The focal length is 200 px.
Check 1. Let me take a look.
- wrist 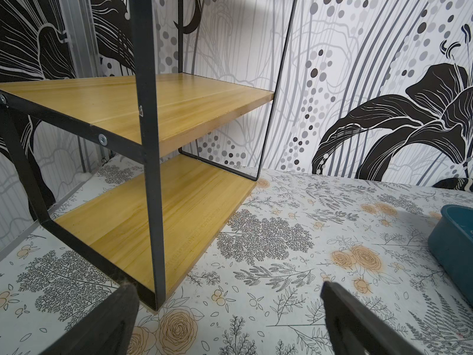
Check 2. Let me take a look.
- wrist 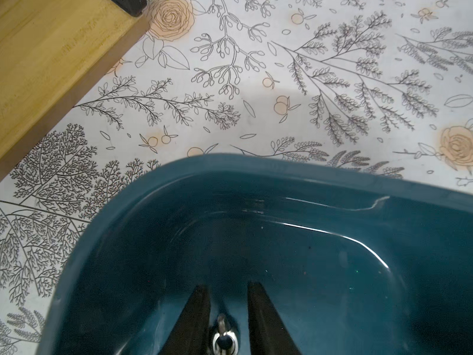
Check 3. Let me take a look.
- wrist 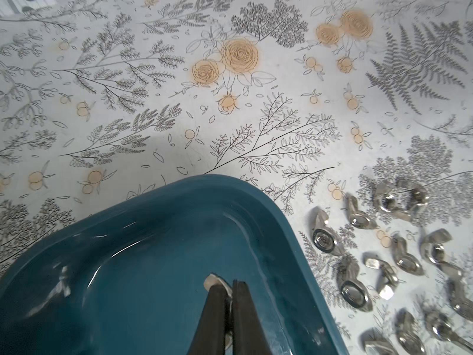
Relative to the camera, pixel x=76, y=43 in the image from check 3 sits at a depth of 18.3cm.
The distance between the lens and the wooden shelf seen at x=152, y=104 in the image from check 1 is 11.2cm.
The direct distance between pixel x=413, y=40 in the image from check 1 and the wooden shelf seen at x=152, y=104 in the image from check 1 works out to 54.2cm.
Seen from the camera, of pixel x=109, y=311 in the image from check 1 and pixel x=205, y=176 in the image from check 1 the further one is pixel x=205, y=176 in the image from check 1.
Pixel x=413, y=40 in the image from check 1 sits 41.5cm from the camera.
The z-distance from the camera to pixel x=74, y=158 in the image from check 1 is 36.6cm.
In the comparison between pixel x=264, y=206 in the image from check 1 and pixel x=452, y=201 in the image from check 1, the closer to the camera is pixel x=264, y=206 in the image from check 1.
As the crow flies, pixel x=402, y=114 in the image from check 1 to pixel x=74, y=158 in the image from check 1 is 70.5cm.
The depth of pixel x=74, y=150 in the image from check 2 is 12.4cm.
